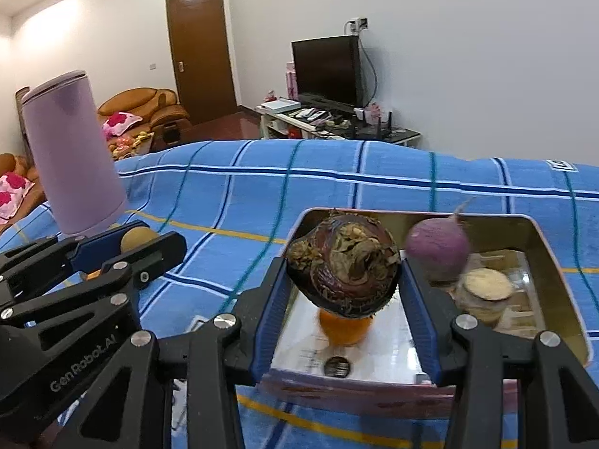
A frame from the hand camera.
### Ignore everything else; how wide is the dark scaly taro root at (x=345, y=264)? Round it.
4 cm

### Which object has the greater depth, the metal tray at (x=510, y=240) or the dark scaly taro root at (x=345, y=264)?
the metal tray

